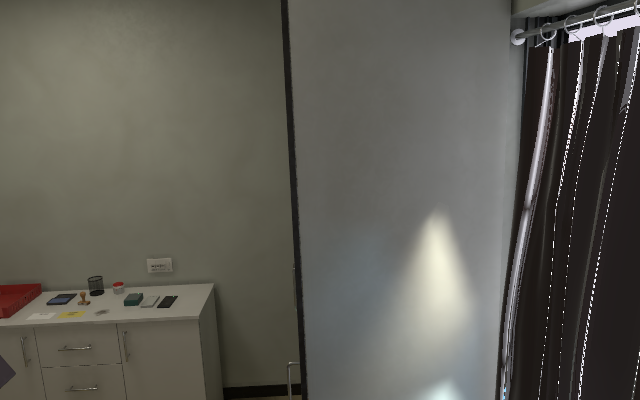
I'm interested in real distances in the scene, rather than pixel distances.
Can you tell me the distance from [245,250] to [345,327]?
1710mm

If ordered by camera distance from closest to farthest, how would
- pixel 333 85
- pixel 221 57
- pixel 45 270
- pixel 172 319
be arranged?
pixel 333 85, pixel 172 319, pixel 221 57, pixel 45 270

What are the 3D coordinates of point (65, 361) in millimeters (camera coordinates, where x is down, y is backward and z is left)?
(856, -2563, 1349)

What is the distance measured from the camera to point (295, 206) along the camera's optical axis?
123.8cm

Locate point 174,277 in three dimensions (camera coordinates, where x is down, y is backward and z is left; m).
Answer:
(0.474, -2.958, 0.890)

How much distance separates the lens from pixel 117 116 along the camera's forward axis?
2.750 meters

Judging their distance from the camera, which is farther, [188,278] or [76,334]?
[188,278]

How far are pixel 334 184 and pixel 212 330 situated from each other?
196.5cm

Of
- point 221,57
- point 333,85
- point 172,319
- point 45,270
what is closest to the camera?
point 333,85

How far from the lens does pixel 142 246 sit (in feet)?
9.551

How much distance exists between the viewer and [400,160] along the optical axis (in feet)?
4.006

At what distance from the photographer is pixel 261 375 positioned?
311.4 centimetres

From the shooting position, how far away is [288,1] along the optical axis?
3.723 feet

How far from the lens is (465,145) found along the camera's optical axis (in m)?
1.219

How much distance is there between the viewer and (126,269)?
293.7cm

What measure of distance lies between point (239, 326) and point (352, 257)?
197.4 cm

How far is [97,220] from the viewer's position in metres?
2.869

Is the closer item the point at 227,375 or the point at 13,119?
the point at 13,119

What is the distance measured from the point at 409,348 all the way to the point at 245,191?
1.742m

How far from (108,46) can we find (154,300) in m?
1.430

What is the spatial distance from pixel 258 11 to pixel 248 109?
21.05 inches

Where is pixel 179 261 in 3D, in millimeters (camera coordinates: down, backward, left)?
(374, -2938, 854)
